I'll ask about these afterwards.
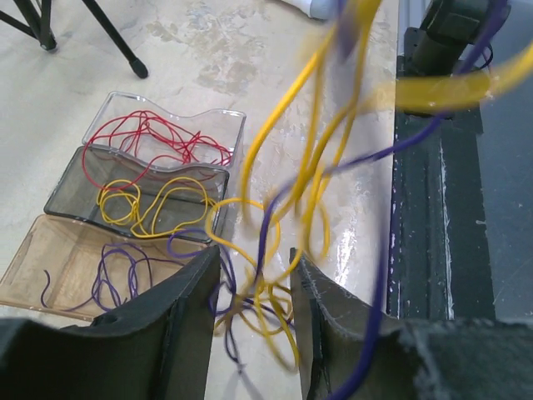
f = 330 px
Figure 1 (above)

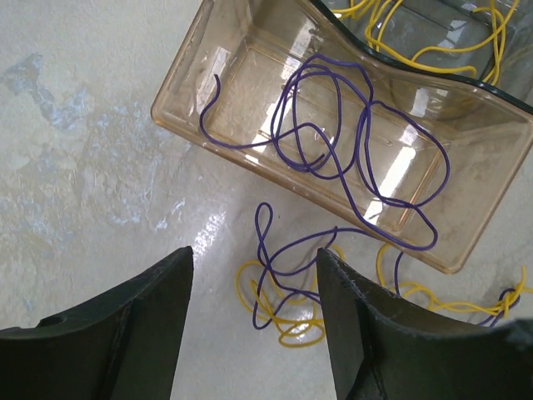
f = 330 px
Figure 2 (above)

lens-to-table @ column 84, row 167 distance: 8.4 inches.
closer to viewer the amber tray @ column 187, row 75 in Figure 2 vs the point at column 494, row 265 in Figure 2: The amber tray @ column 187, row 75 in Figure 2.
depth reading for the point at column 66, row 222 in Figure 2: 8.5 inches.
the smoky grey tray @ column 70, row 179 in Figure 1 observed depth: 12.7 inches.
